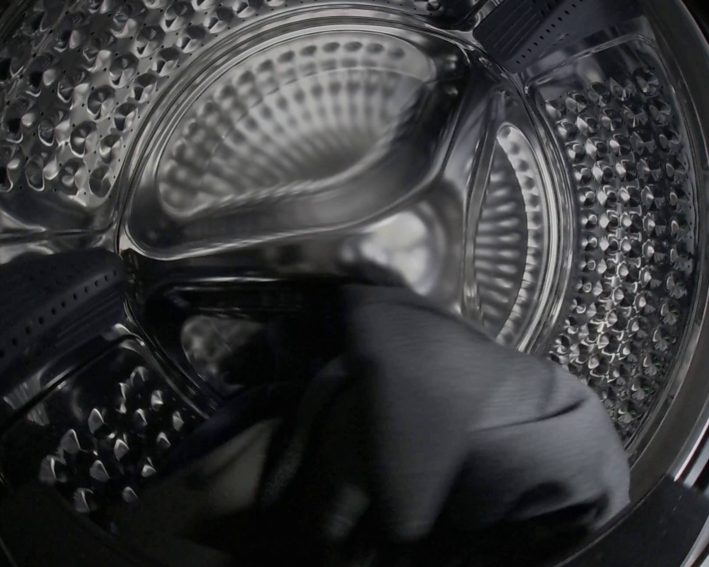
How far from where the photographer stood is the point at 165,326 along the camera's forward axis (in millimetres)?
169

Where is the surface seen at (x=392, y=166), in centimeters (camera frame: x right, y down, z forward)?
(2.8, -8.5, 15.6)

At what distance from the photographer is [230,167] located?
156 millimetres

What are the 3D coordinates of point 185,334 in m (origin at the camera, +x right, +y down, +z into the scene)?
(-0.160, 0.046, 0.180)

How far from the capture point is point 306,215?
0.15 metres

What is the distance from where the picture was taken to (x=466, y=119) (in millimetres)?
169

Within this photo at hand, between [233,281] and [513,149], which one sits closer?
[233,281]

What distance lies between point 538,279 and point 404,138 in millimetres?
260

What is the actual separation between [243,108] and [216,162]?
0.169 ft

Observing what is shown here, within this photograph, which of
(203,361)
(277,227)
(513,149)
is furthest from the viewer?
(513,149)

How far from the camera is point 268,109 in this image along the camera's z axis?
153 mm

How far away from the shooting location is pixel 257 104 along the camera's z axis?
0.15 m

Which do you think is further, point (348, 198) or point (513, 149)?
point (513, 149)

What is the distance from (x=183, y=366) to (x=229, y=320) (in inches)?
2.84

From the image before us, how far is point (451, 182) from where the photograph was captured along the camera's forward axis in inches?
6.20

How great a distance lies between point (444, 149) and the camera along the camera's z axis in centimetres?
15.9

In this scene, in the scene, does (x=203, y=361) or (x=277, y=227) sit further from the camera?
(x=203, y=361)

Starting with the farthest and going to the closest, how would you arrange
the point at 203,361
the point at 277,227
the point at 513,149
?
1. the point at 513,149
2. the point at 203,361
3. the point at 277,227

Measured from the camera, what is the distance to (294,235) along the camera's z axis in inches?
5.99

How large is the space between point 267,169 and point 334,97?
8.4cm

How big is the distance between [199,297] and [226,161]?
4.51 inches

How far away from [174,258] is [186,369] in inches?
4.37

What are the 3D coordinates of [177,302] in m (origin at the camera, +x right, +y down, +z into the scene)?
(-0.155, 0.014, 0.166)
